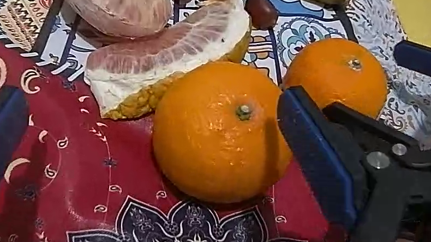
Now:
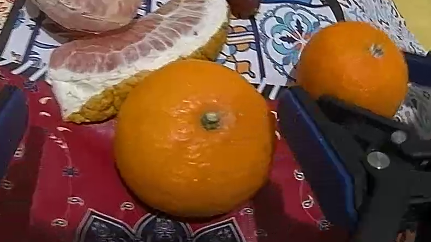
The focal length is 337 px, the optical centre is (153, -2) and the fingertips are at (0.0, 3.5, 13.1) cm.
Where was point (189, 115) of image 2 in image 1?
[225, 106]
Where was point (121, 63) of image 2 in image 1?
[156, 65]
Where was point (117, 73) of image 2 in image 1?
[153, 74]
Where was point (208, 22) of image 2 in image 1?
[232, 31]
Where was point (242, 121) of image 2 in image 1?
[269, 113]
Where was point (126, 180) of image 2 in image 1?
[162, 169]
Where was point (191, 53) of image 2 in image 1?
[218, 58]
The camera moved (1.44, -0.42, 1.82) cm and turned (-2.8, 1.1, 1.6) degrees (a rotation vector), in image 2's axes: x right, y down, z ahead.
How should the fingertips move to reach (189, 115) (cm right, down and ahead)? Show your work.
In image 1: (225, 106)
Lens distortion: too large to triangulate
Depth ≈ 11.3 cm
Right of the camera ≈ 1.2 cm
Down from the camera ≈ 4.1 cm
From the fingertips = (right, down, depth) − fingertips = (1.2, 4.1, 11.3) − (0.0, 3.5, 13.1) = (1.2, 0.6, -1.8) cm
Would closing now pinch that exact spot? yes
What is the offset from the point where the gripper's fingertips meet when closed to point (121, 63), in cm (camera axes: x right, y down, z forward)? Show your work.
In image 1: (156, 65)
Lens distortion: small
Corrected for the turn = (156, 65) rotated by (2.8, -1.1, -1.6) degrees = (151, 48)
Shift in x = 151 − 121 = 30 px
Pixels from centre = 151 − 153 = -2 px
Depth = (focal length × move right − pixels from centre × move ahead) ÷ shift = (337 × 1.44 − (-2) × 1.82) ÷ 30 = (485.28 − (-3.64)) ÷ 30 = 488.92 ÷ 30 = 16.3 cm
Right of the camera = (x − centre x) × depth ÷ focal length = (121 − 153) × 16.3 ÷ 337 = -1.5 cm
Down from the camera = (y − centre y) × depth ÷ focal length = (63 − (-2)) × 16.3 ÷ 337 = 3.1 cm
From the fingertips = (right, down, depth) − fingertips = (-1.5, 3.1, 16.3) − (0.0, 3.5, 13.1) = (-1.5, -0.4, 3.2) cm
Would closing now pinch that exact spot? no
